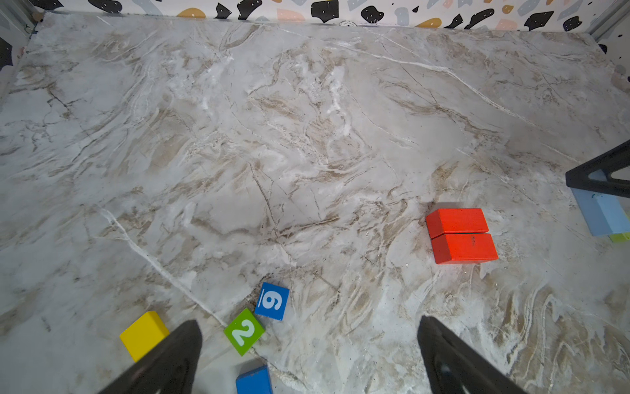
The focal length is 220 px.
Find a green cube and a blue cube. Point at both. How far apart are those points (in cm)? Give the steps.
Green cube: at (243, 331), depth ≈ 22.2 cm
Blue cube: at (274, 294), depth ≈ 23.6 cm
Offset across the image ≈ 4.0 cm
Depth offset = 23.6 − 22.2 = 1.4 cm
Straight-line distance = √(offset across the image² + depth offset²) = √(4.0² + 1.4²) = 4.2 cm
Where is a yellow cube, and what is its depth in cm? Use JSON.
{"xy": [147, 331], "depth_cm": 21.4}
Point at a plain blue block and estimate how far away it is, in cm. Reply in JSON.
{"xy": [252, 382], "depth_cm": 20.8}
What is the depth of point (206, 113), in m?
0.33
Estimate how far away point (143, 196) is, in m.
0.28
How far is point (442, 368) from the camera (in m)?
0.08
